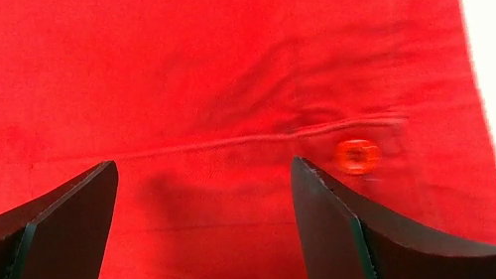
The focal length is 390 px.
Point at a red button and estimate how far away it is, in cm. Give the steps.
Location: (358, 156)
Endpoints: (335, 157), (379, 157)
Apparent size = 379 − 335 = 44 px
Actual size ≈ 1.6 cm
Distance from the camera = focal length × actual size / apparent size = 390 × 1.6 / 44 = 14.2 cm
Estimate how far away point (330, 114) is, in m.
0.154
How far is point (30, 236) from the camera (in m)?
0.082
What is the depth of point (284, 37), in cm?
15.7
